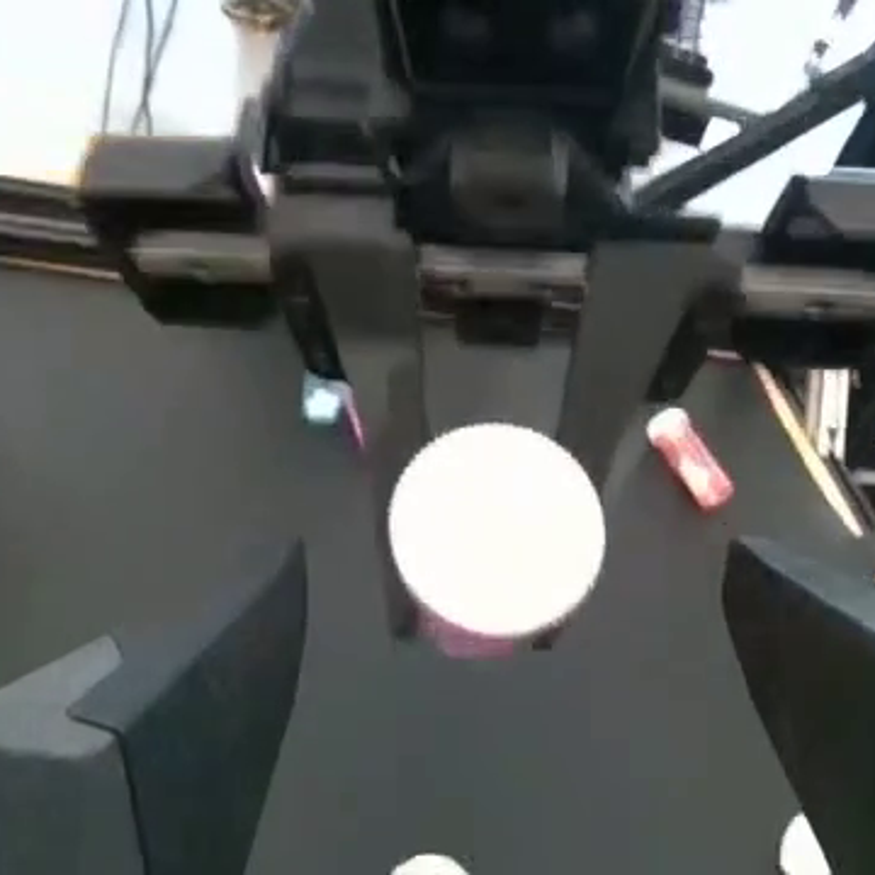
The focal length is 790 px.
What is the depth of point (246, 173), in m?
0.176
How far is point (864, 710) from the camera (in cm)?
7.6
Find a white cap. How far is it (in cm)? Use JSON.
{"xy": [497, 521], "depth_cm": 9.8}
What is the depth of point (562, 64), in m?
0.158
